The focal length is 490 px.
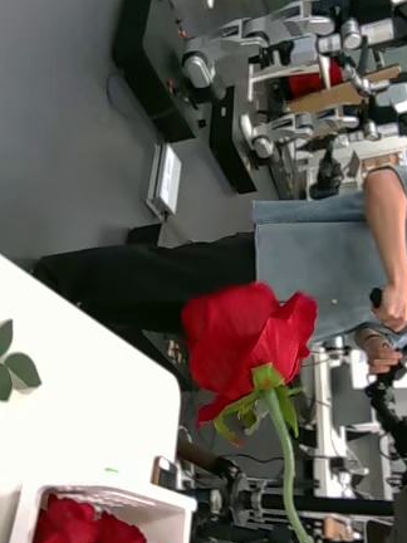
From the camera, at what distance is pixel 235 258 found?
1252 mm

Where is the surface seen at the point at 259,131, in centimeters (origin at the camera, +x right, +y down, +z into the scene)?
(45.4, -115.0, 403.3)

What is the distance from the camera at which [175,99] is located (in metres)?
2.594

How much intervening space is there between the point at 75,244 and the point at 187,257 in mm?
795

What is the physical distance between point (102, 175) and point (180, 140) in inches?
30.65

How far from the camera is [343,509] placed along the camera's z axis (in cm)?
100.4

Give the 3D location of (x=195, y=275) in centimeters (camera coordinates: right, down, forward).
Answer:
(-2.2, 1.0, 127.6)

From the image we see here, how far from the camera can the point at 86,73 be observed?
7.072 ft

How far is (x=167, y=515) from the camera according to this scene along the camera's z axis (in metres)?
0.728

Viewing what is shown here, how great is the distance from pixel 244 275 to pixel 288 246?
0.128 m

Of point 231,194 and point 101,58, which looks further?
point 231,194

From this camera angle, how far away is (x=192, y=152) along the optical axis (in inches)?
126.72

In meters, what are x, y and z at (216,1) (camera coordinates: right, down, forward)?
(0.111, -2.271, 4.075)

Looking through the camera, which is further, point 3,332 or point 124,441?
point 124,441

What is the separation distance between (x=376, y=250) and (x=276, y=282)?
9.27 inches

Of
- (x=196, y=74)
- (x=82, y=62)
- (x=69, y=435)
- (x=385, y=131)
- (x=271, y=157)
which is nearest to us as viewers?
(x=69, y=435)

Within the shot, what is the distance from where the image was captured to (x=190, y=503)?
0.723m

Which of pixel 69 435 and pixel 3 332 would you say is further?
pixel 69 435

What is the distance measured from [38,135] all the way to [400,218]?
133.9 cm

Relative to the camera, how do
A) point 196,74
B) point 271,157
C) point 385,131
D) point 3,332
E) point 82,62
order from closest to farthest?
point 3,332, point 82,62, point 196,74, point 385,131, point 271,157

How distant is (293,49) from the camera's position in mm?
2432

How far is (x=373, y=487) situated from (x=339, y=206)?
245.8 cm

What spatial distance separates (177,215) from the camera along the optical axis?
2.881 m
